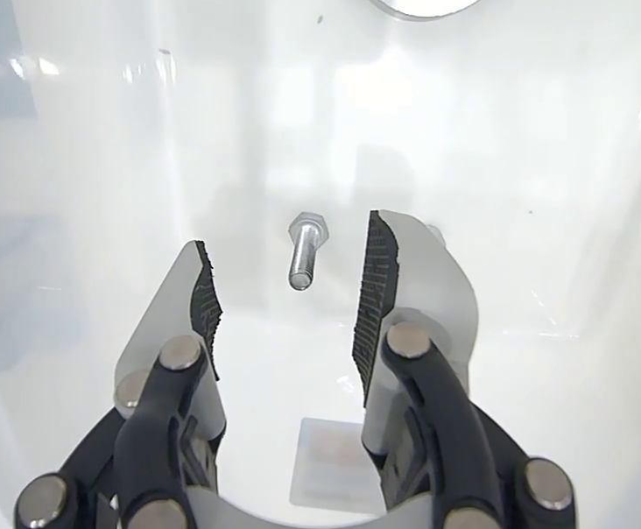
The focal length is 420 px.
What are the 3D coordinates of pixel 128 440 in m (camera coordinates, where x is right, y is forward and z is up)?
(-0.033, 0.072, -0.030)

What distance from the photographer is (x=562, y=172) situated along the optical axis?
149 mm

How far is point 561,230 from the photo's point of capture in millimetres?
160

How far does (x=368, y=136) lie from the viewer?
0.486 feet

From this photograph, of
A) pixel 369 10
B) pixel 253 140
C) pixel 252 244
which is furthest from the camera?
pixel 252 244

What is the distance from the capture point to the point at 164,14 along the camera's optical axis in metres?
0.13

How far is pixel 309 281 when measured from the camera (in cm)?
15.6

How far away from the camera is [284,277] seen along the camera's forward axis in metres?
0.18

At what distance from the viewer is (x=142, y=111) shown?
0.489 ft

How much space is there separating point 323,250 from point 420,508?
4.59 inches

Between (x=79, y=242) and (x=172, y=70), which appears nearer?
(x=172, y=70)

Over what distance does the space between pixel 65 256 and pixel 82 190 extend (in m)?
0.03

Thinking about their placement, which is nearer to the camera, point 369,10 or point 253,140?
point 369,10

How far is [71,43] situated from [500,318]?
7.61 inches

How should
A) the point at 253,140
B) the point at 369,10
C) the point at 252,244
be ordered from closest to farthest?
the point at 369,10
the point at 253,140
the point at 252,244

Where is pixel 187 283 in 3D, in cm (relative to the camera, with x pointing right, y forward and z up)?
(-3.5, 10.9, -0.5)

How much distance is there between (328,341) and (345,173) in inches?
3.04

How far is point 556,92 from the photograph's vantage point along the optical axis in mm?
137

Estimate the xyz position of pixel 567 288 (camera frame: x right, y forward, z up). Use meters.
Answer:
(0.100, 0.171, -0.010)

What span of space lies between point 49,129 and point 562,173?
190mm

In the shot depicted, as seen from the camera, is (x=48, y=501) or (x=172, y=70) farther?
(x=172, y=70)

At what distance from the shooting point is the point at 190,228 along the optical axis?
170 millimetres
